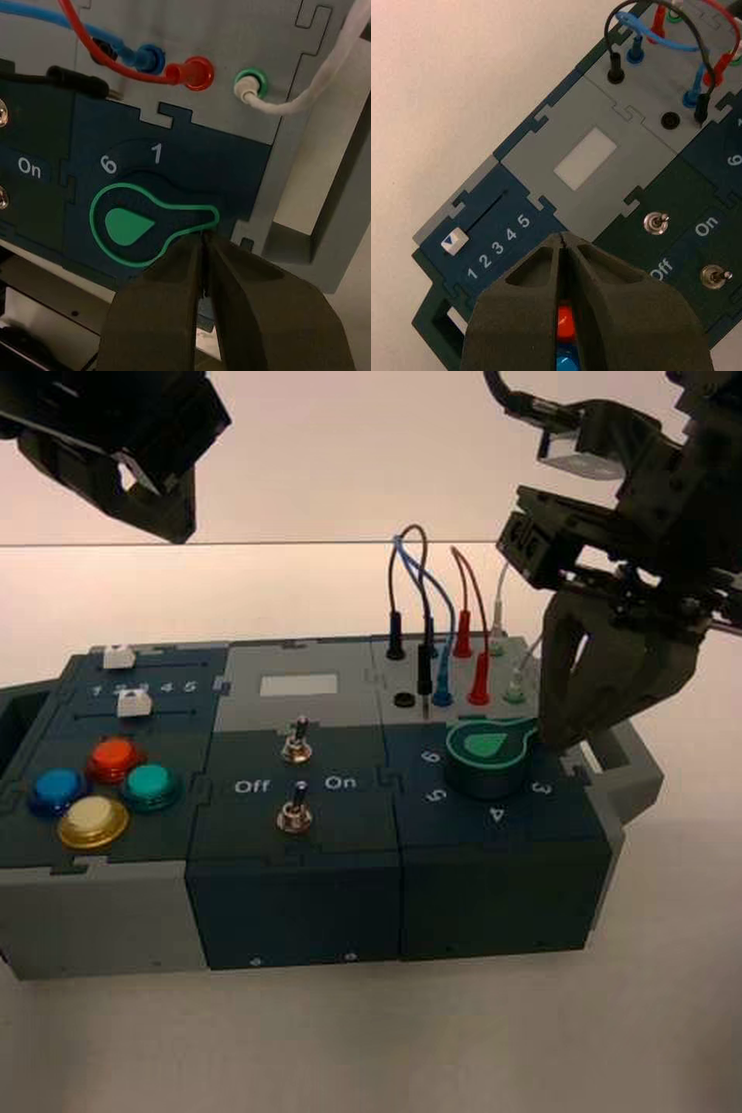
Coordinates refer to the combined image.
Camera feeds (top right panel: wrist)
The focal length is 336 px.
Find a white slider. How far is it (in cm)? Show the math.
Pixel: (453, 241)
Endpoints: (445, 251), (464, 232)
Apparent span = √((464 - 445)² + (251 - 232)²) = 27 px
True span ≈ 2.1 cm
Distance = focal length · true span / apparent span = 336 · 2.1 / 27 = 26.1 cm
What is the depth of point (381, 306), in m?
0.38
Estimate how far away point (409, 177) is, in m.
0.39
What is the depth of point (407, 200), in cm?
38.7
